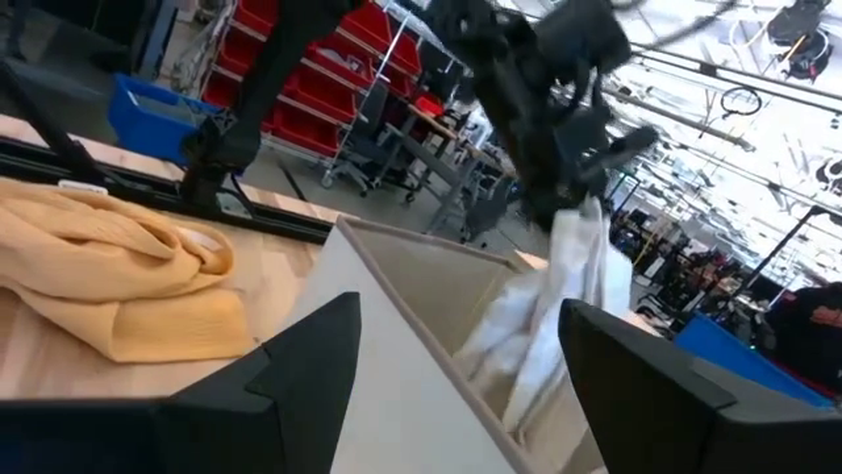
Operator: Teleop check — nudging the hand 40 centimetres forward, would it still be short of the towel located at x=115, y=269?
Robot: No.
Operator: Could you work out how far sideways the hand needs to shift to line up with the towel located at x=115, y=269? No need to be exact. Use a full sentence.
Robot: The TCP must translate sideways to align with the towel located at x=115, y=269, by 30 centimetres to the left.
